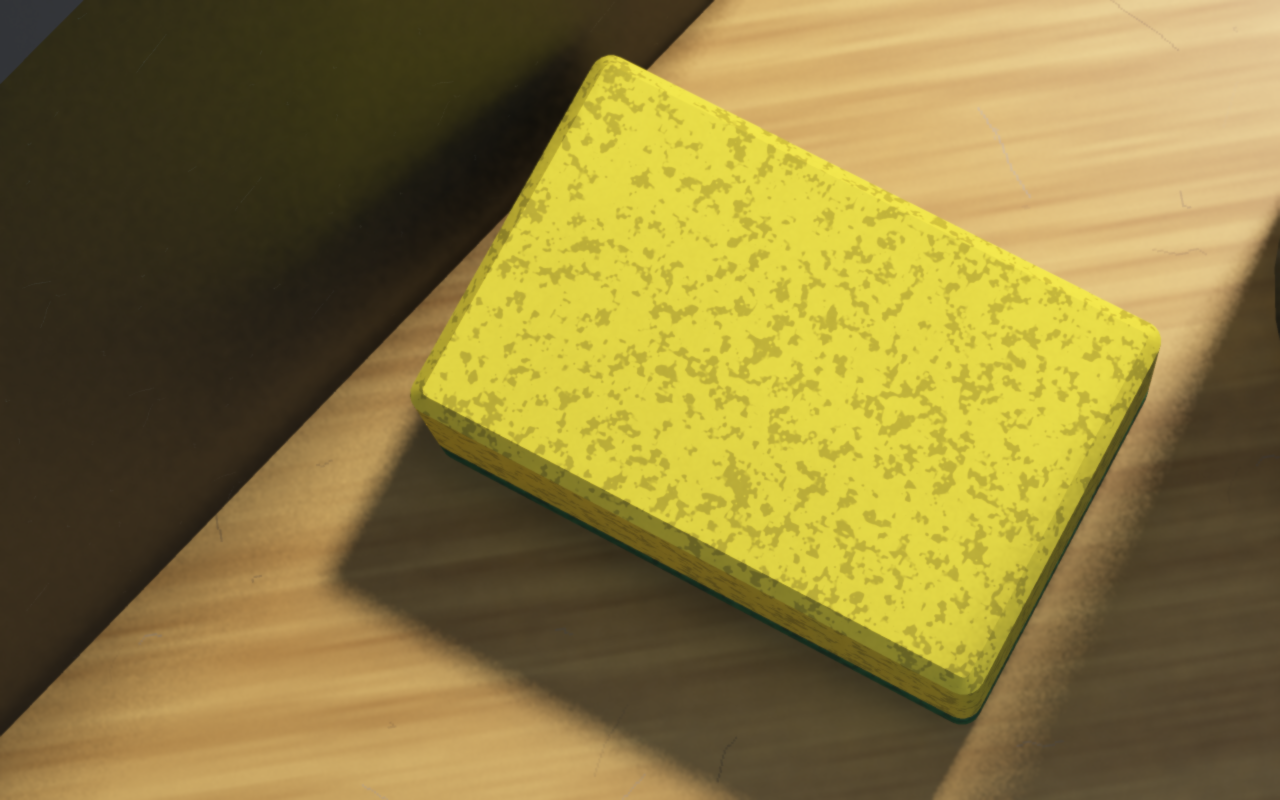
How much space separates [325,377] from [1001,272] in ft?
0.33

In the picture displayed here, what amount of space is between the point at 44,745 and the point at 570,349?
9.9 cm

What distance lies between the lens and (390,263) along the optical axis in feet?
1.65

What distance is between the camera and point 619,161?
19.45 inches

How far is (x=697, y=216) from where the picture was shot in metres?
0.49

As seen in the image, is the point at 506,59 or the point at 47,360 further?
the point at 506,59

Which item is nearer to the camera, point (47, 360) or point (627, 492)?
point (47, 360)

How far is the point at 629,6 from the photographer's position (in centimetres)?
50.4

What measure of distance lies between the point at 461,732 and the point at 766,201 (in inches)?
3.50

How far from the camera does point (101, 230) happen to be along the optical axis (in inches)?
16.10

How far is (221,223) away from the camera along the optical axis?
17.24 inches

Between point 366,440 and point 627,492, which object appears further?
point 366,440

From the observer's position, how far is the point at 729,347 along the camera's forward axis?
19.18 inches

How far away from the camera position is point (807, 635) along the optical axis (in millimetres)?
500

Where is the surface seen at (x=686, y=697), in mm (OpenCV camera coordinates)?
(7, 42, 512)

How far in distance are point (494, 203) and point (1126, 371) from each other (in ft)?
0.32

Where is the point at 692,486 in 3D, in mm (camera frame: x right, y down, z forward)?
(7, 12, 484)
